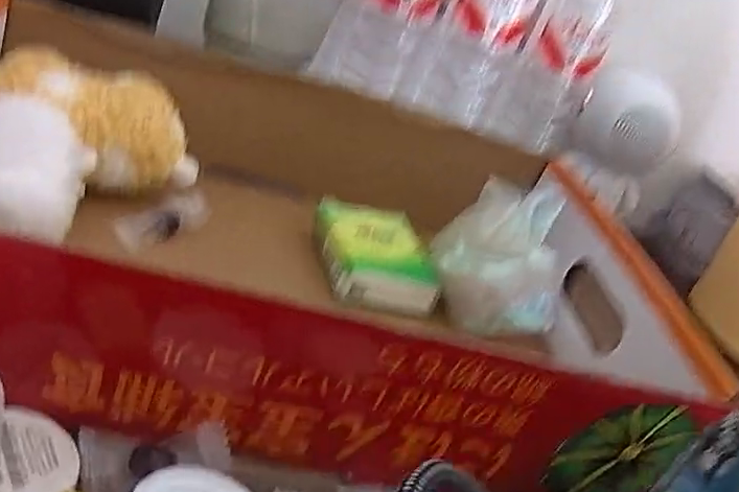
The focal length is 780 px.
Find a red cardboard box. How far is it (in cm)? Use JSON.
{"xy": [245, 322], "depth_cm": 21.4}
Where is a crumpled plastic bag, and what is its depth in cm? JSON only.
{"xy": [494, 262], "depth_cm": 36.3}
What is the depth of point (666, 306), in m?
0.333
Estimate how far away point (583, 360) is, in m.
0.374
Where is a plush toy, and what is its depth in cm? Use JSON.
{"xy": [54, 137], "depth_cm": 29.0}
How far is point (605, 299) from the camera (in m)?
0.377
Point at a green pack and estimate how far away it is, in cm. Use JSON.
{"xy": [375, 251], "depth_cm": 37.3}
